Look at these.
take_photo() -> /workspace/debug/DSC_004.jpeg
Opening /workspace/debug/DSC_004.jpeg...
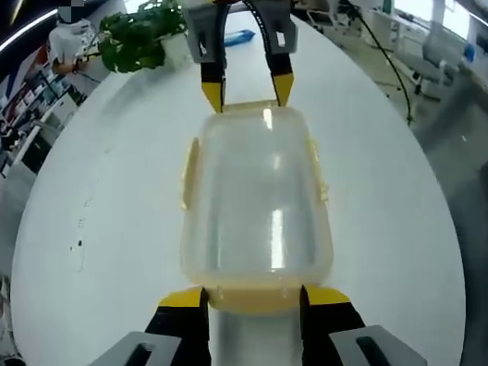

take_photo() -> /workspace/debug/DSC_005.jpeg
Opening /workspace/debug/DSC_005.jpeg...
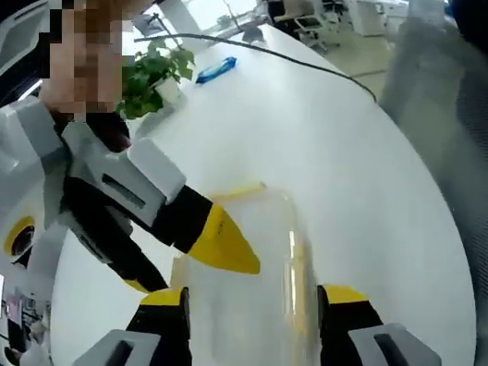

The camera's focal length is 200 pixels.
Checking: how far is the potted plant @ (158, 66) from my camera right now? 54.2 centimetres.
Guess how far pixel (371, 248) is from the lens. 16.1 centimetres.
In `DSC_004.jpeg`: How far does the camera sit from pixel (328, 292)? 8.6 centimetres.
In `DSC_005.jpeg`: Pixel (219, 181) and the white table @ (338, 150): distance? 18.7 centimetres.
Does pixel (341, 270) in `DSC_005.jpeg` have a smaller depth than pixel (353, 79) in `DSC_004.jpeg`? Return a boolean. True
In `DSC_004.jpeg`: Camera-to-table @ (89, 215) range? 26.9 centimetres.
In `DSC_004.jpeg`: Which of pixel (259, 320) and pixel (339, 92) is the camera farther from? Pixel (339, 92).
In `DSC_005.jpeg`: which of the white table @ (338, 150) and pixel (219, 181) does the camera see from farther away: Pixel (219, 181).
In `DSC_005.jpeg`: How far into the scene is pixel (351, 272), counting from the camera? 15.6 centimetres.
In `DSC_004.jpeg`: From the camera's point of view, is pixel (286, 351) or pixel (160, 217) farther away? Pixel (160, 217).
